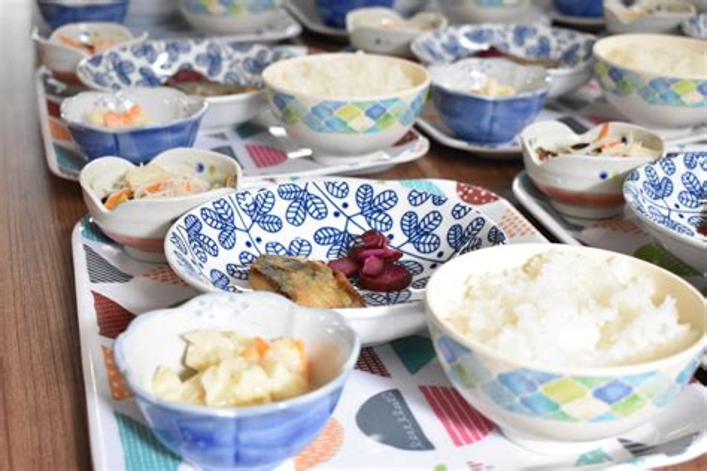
Operator: Estimate the camera's range to the light blue patterned bowl at (190, 58). Answer in a sentence.
Robot: Looking through the camera, the light blue patterned bowl at (190, 58) is about 121.4 cm away.
Operator: Which one is farther, camera-wise: the bowl of white rice at (346, 102) or the grilled fish piece at (303, 282)? Answer in a sentence.
Robot: Of the bowl of white rice at (346, 102) and the grilled fish piece at (303, 282), the camera is farther from the bowl of white rice.
Operator: how far the bowl of white rice at (346, 102) from the ceramic bowl at (328, 237)
Answer in a sentence.
Robot: Measured point to point, the bowl of white rice at (346, 102) and the ceramic bowl at (328, 237) are 14.1 cm apart.
Operator: The small white bowl at (151, 212) to the light blue patterned bowl at (190, 58), how far? Answer in a sentence.
Robot: The estimated distance from the light blue patterned bowl at (190, 58) to the small white bowl at (151, 212) is 38.5 cm.
Operator: How far is the ceramic bowl at (328, 237) from me, looking through this camera? Answer in a sentence.
Robot: The range from the camera to the ceramic bowl at (328, 237) is 87.6 cm.
Operator: Looking at this photo, would you say the point at (315, 167) is nearer to the camera than the small white bowl at (151, 212)? Yes or no?
Robot: No
